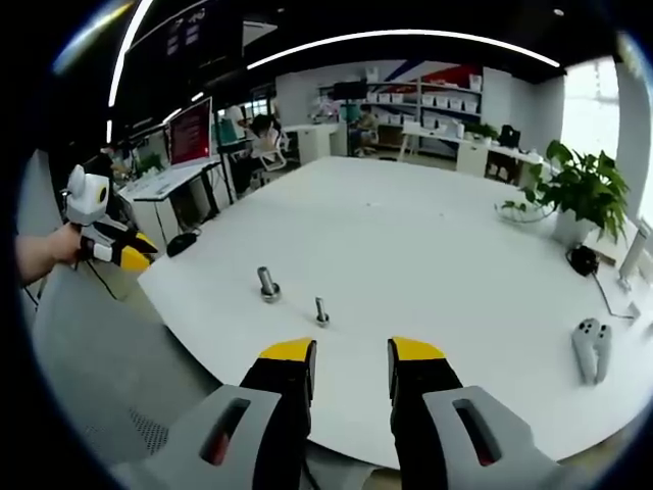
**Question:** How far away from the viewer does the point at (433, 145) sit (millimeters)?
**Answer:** 4429 mm

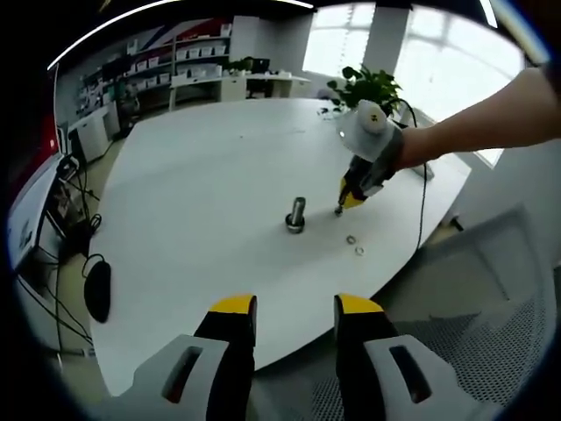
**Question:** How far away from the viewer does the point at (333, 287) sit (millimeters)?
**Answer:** 271 mm

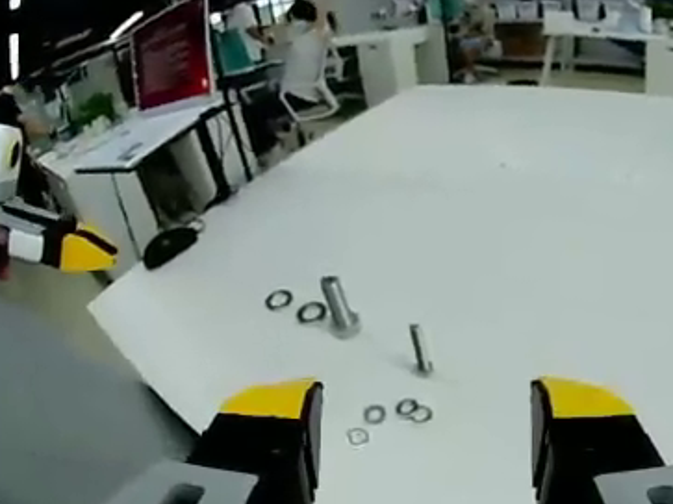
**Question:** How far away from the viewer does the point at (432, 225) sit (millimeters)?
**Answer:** 519 mm

